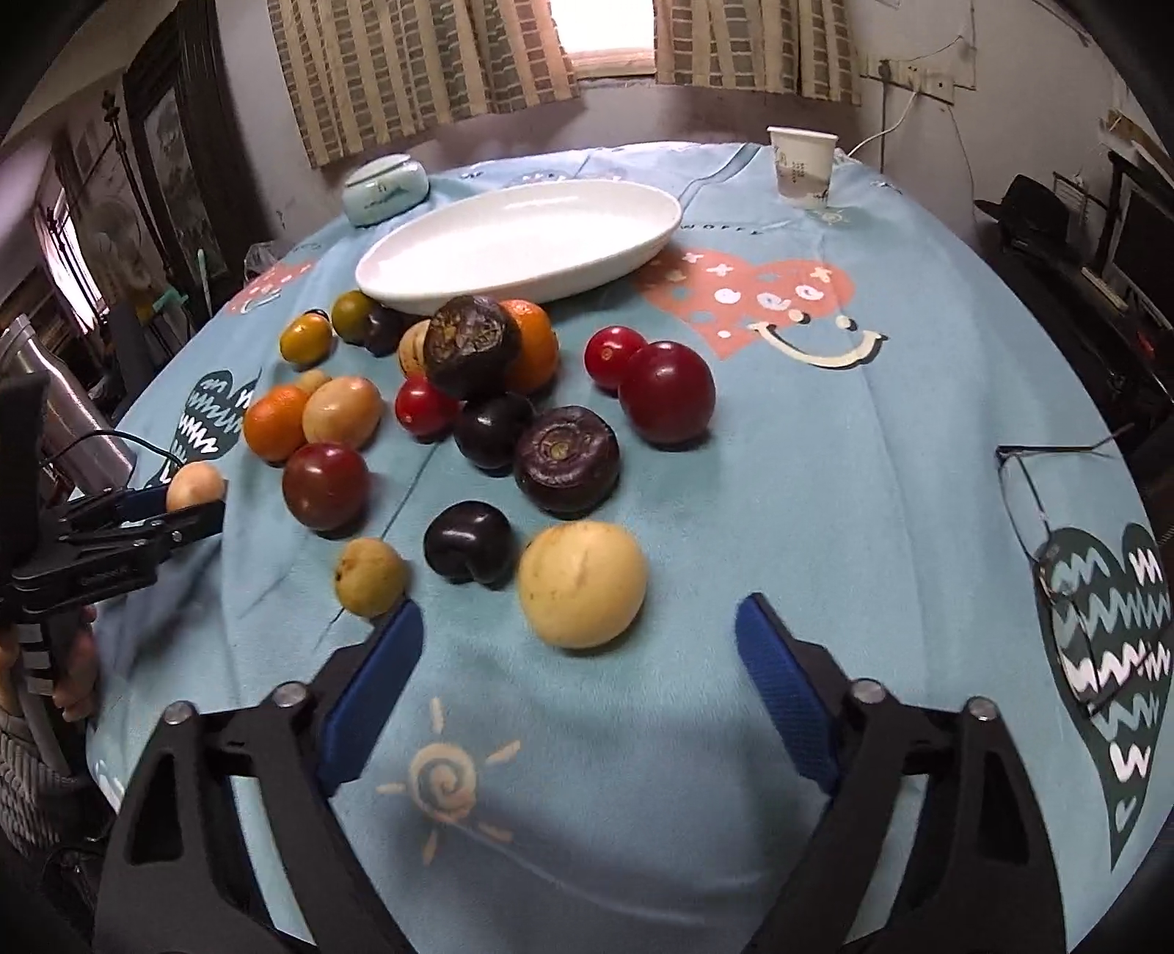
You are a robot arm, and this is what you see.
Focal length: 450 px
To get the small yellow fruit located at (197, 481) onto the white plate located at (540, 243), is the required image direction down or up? up
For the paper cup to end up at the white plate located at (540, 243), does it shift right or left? left
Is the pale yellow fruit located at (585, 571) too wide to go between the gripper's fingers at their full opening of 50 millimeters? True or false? false
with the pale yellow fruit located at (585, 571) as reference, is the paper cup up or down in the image up
